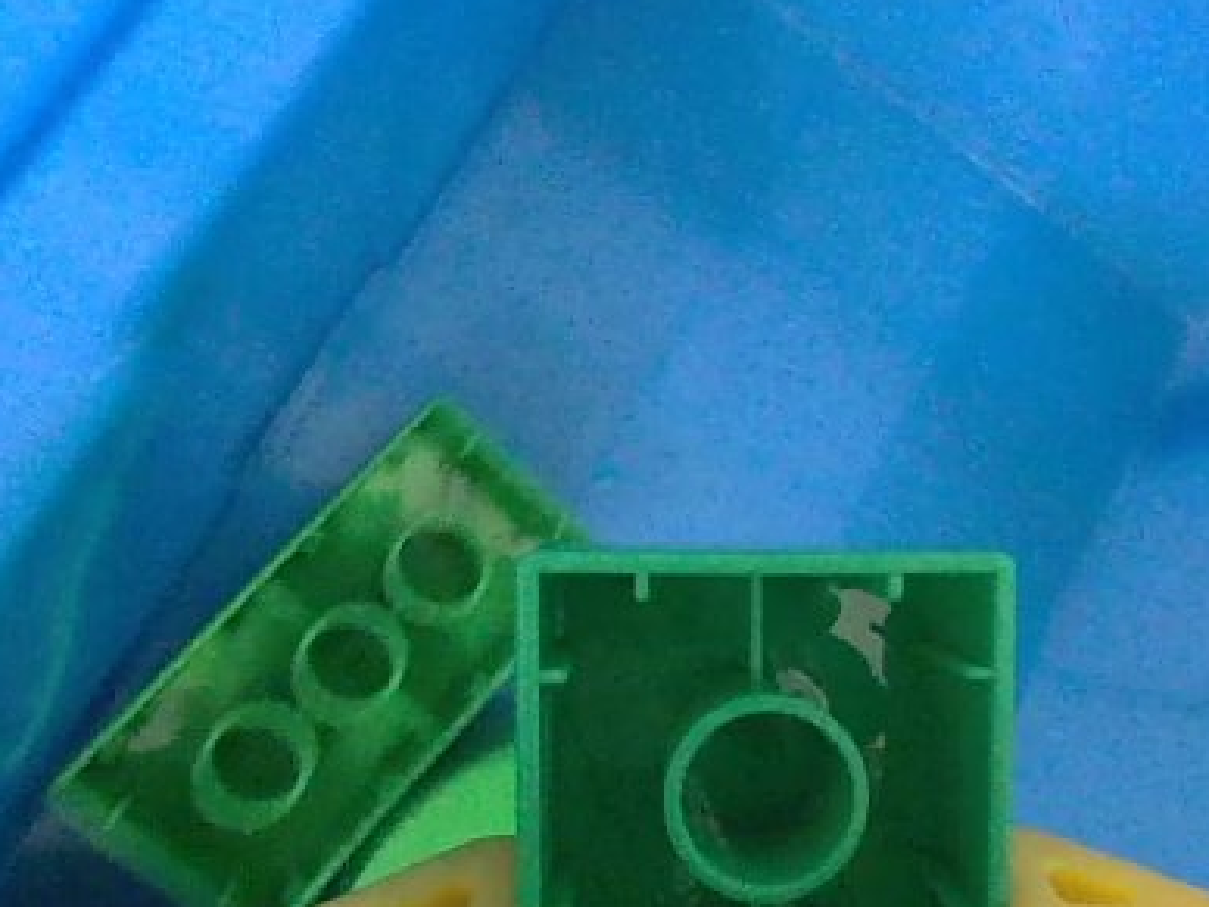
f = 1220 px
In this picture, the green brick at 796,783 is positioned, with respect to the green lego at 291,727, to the right.
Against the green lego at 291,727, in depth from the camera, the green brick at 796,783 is closer.
